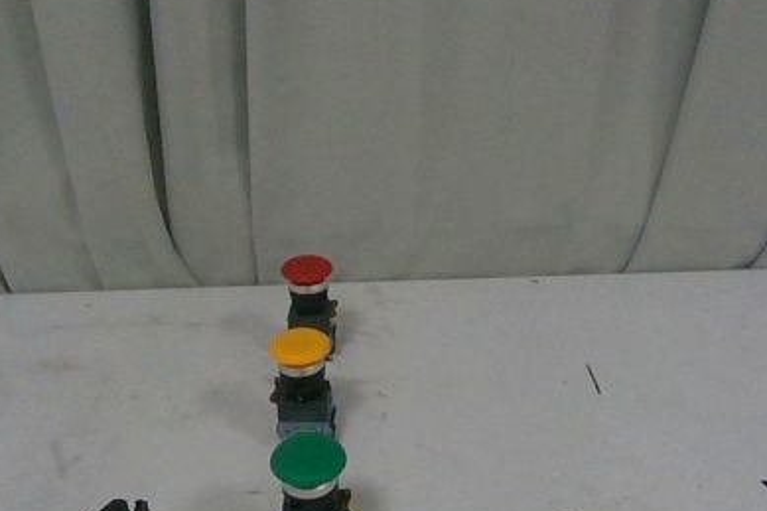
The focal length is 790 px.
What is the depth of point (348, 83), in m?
0.601
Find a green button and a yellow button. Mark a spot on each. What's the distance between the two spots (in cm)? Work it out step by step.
Green button: at (308, 460), depth ≈ 39.4 cm
Yellow button: at (298, 348), depth ≈ 48.6 cm
Offset in the image plane ≈ 5.5 cm
Depth offset = 48.6 - 39.4 = 9.2 cm
Distance = sqrt(offset in the image plane^2 + depth offset^2) = sqrt(5.5^2 + 9.2^2) = 10.7 cm
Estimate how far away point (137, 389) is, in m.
0.587
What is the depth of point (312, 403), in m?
0.499
